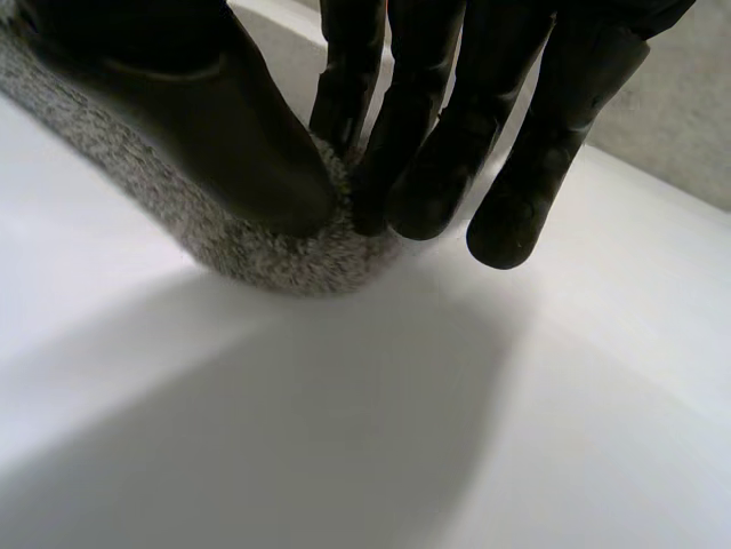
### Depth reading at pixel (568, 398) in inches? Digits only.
6

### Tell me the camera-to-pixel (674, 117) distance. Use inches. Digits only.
22

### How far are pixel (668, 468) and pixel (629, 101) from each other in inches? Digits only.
23

